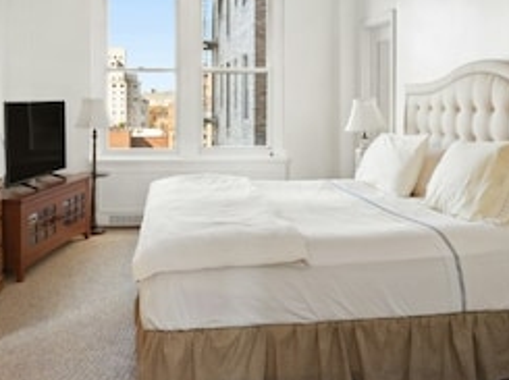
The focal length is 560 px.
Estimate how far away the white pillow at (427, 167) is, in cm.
343.0
